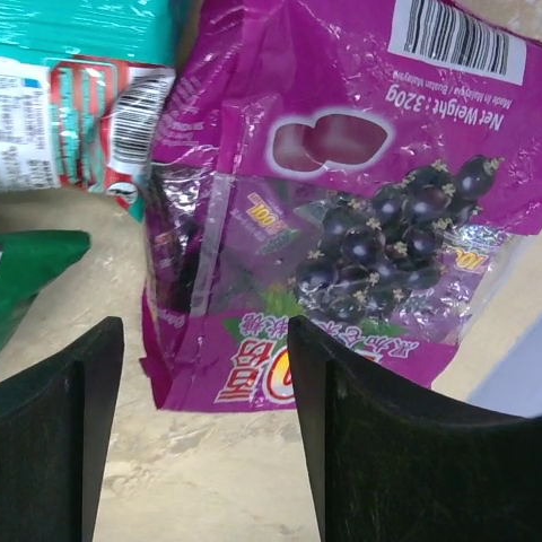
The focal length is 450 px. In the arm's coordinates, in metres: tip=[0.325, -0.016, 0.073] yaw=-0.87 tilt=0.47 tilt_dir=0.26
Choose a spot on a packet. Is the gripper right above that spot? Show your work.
Packet: at (24, 95)
Spot straight below the gripper: (199, 309)
Gap right in the picture ≈ -0.049 m
Gap up in the picture ≈ 0.071 m
Picture right, in the arm's axes = (cos(yaw), sin(yaw)) = (cos(-0.87), sin(-0.87)) = (0.645, -0.764)
Picture up, in the arm's axes = (-sin(yaw), cos(yaw)) = (0.764, 0.645)
Move = gap right × picture right + gap up × picture up = -0.049 × (0.645, -0.764) + 0.071 × (0.764, 0.645) = (0.023, 0.083) m
Target = tip + move = (0.325, -0.016) + (0.023, 0.083) = (0.348, 0.067) m
Distance to move = √(0.023² + 0.083²) = 0.086 m
Lined up (within 0.02 m)? 0.086 ≥ 0.02, so no
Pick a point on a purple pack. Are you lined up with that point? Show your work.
Purple pack: at (357, 157)
Spot straight below the gripper: (199, 309)
Gap right in the picture ≈ 0.053 m
Gap up in the picture ≈ 0.051 m
Picture right, in the arm's axes = (cos(yaw), sin(yaw)) = (cos(-0.87), sin(-0.87)) = (0.645, -0.764)
Picture up, in the arm's axes = (-sin(yaw), cos(yaw)) = (0.764, 0.645)
Move = gap right × picture right + gap up × picture up = 0.053 × (0.645, -0.764) + 0.051 × (0.764, 0.645) = (0.073, -0.008) m
Target = tip + move = (0.325, -0.016) + (0.073, -0.008) = (0.398, -0.024) m
Distance to move = √(0.073² + (-0.008)²) = 0.073 m
Lined up (within 0.02 m)? 0.073 ≥ 0.02, so no
